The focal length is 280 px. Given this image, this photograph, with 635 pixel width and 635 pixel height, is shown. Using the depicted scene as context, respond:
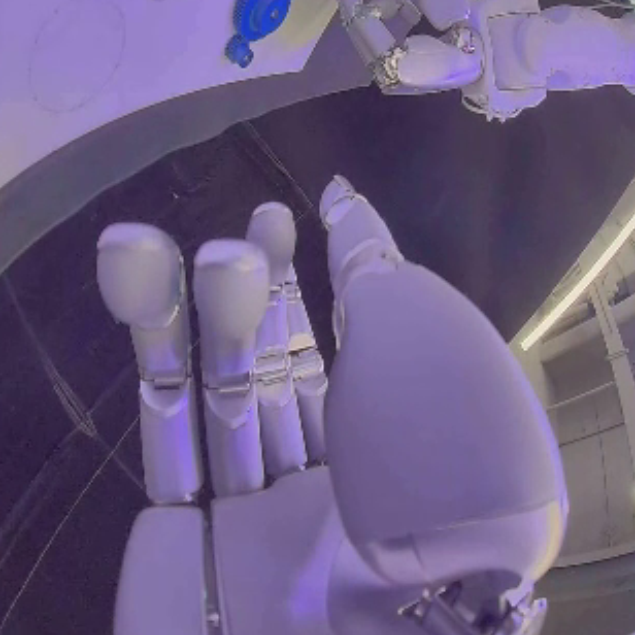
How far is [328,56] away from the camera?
14.63 inches

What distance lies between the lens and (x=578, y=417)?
1.769 metres

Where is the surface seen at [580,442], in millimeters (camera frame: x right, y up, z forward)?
(2267, -940, 1665)

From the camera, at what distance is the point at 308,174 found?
822 mm

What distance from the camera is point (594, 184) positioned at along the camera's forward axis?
606 millimetres

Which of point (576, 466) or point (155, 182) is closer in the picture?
point (155, 182)

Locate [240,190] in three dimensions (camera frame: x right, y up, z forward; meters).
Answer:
(-0.224, 0.283, 0.747)

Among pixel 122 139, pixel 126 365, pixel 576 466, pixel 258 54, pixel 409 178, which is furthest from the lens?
pixel 576 466

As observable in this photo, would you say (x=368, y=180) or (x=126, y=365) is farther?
(x=368, y=180)

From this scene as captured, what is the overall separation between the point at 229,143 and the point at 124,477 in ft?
2.509

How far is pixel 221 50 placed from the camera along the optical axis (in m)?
0.203

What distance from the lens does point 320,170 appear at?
80.9cm

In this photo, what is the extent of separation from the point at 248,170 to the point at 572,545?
2.724 metres

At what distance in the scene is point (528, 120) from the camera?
59.9 cm

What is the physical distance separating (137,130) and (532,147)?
97.8 centimetres

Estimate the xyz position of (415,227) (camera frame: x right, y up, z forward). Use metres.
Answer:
(0.318, 0.235, 0.855)

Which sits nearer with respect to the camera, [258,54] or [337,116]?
[258,54]

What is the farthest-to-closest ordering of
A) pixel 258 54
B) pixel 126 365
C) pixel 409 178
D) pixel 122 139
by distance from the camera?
1. pixel 409 178
2. pixel 126 365
3. pixel 258 54
4. pixel 122 139

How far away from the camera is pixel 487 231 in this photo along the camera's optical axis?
81.5cm

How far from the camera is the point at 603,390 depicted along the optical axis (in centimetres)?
159.5

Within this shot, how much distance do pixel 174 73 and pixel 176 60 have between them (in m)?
0.011

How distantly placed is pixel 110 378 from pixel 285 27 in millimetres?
688

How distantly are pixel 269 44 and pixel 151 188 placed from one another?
51.4 centimetres
